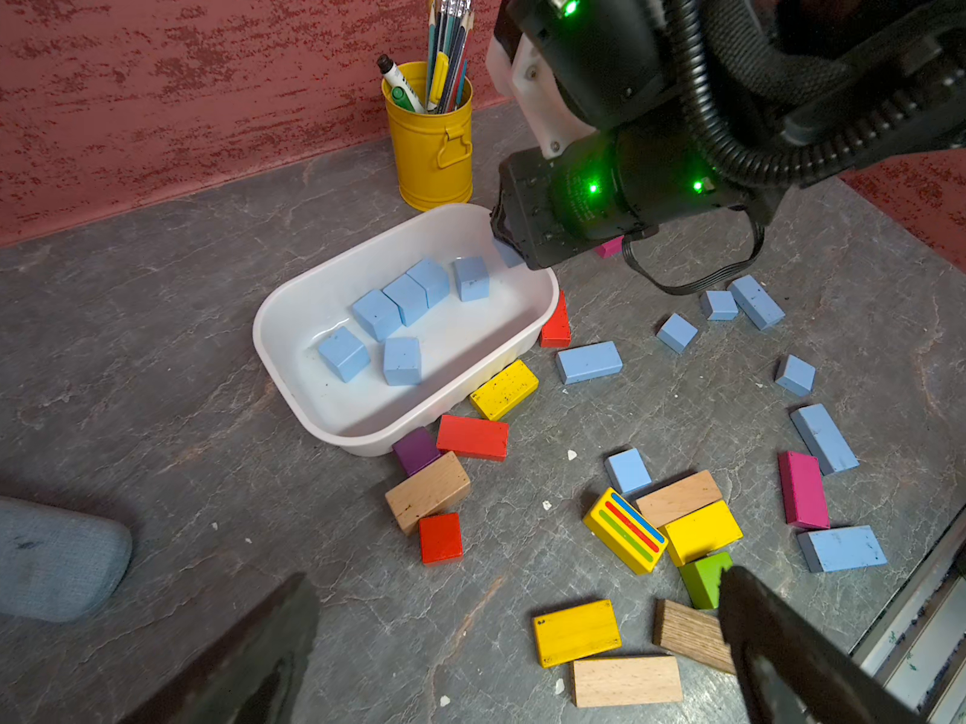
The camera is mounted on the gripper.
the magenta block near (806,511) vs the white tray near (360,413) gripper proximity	white tray
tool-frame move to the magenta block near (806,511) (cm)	right by 24.8, then down by 17.9, then forward by 19.3
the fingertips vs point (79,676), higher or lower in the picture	higher
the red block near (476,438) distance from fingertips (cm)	25.9
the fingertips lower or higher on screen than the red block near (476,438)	lower
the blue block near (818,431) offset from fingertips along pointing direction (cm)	25.3
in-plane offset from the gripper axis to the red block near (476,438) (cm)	left by 3.6, then down by 12.8
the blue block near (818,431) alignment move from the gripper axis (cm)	right by 28.6, then down by 14.4
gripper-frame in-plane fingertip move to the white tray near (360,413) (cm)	left by 14.1, then down by 11.7
